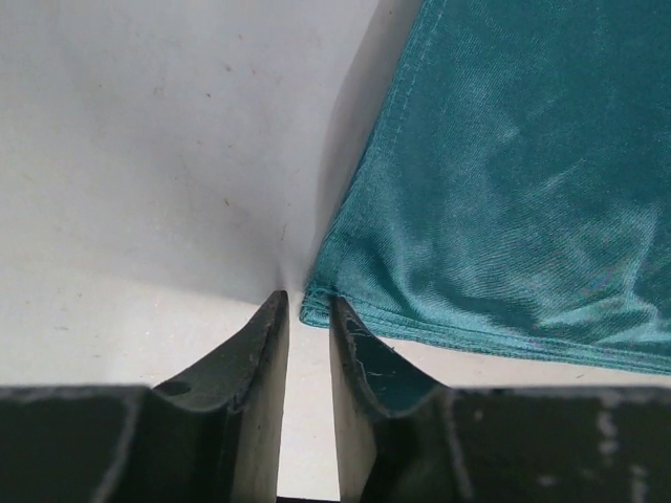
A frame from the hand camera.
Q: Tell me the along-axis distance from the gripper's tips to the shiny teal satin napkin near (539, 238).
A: 0.8 inches forward.
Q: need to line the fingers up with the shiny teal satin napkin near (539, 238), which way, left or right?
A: Looks like right.
